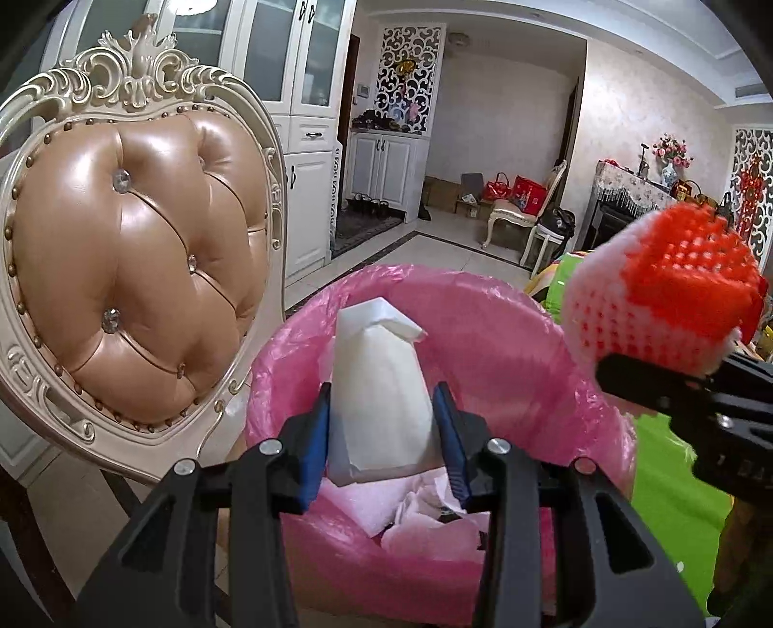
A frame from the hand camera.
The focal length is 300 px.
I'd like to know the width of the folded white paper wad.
It measures about 1.4 in.
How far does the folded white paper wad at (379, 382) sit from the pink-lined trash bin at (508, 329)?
That's roughly 7.1 in.
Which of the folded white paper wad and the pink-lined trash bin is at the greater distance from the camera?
That would be the pink-lined trash bin.
